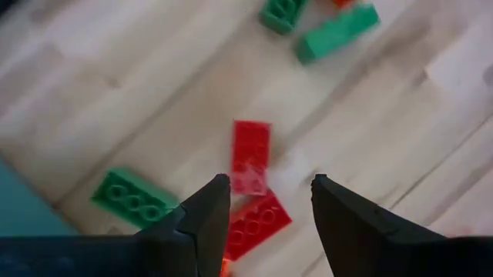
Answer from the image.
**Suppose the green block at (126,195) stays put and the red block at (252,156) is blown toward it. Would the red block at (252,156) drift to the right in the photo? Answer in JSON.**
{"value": "no"}

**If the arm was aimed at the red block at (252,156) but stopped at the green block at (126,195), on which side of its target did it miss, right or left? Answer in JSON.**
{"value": "left"}

